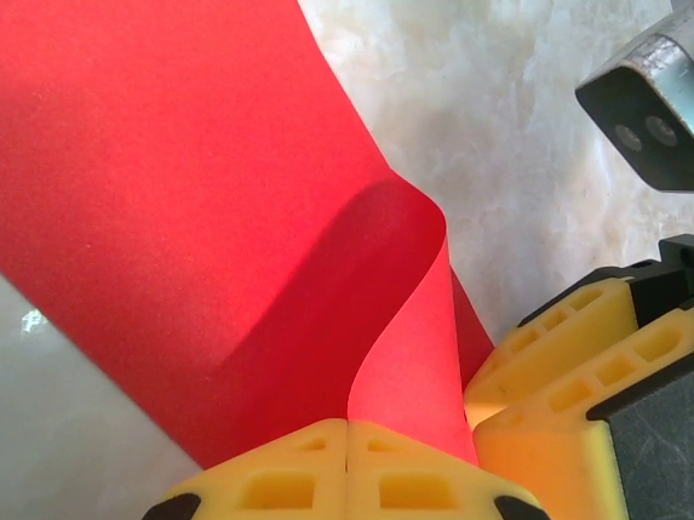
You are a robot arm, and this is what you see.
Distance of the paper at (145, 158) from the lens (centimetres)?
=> 9.7
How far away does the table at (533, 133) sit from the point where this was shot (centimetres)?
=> 21.1
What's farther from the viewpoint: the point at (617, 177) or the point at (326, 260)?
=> point at (617, 177)
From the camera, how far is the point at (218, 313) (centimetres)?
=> 10.3
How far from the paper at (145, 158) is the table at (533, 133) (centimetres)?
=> 17.2
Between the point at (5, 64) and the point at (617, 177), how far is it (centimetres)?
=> 29.0
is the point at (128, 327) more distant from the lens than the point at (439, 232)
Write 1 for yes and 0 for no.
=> 0
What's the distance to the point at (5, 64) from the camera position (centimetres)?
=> 8.2
